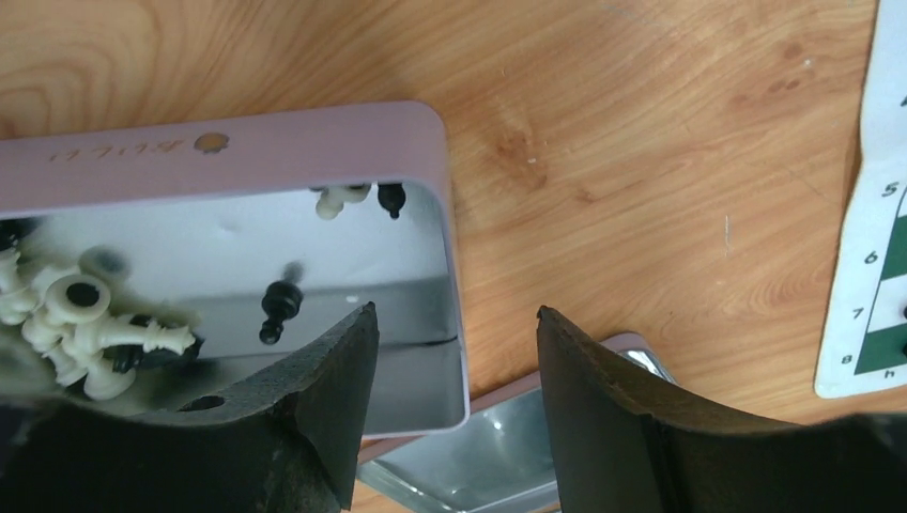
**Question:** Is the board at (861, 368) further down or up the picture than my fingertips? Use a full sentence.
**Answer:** In the picture, the board at (861, 368) appears further down.

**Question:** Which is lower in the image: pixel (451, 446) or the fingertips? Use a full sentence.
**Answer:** Pixel (451, 446) is lower in the image.

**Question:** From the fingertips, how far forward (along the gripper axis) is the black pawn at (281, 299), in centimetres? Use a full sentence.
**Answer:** Ignoring sideways offset, the black pawn at (281, 299) is ahead of the fingertips along the gripper's pointing direction by 2.8 cm.

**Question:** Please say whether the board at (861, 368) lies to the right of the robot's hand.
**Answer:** Yes.

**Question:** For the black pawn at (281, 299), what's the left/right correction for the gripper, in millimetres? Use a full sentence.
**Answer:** The side offset from the fingertips to the black pawn at (281, 299) works out to 74 mm left.

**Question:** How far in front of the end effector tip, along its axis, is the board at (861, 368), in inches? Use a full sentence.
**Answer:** In the pointing direction, the distance still to close between the jaws and the board at (861, 368) is 1.2 in.

